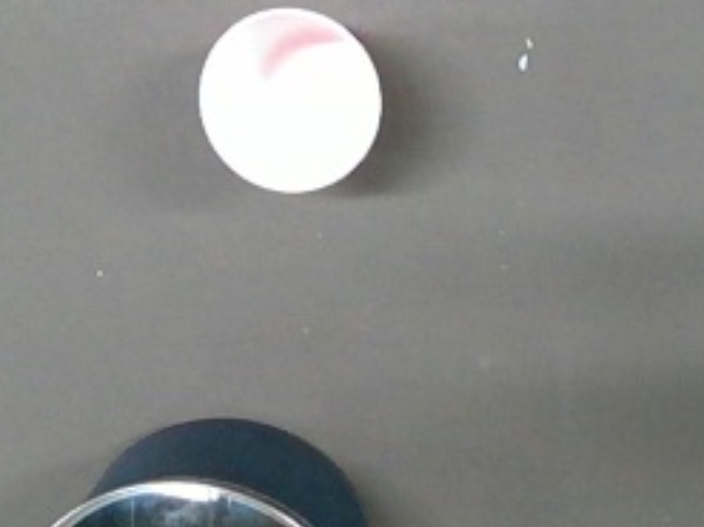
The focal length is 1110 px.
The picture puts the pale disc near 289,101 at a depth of 0.476 m.
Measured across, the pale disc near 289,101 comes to 0.075 m.
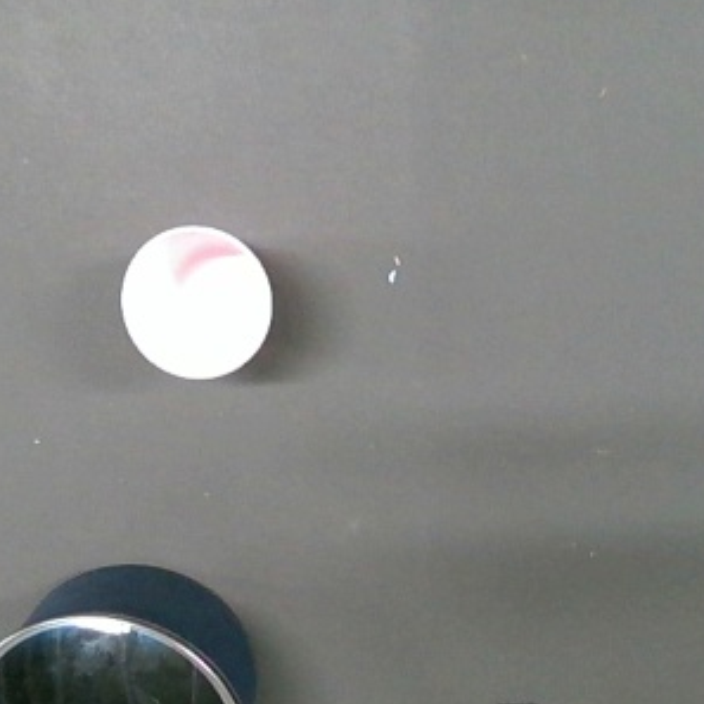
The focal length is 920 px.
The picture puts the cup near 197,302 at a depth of 0.478 m.
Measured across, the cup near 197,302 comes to 0.077 m.
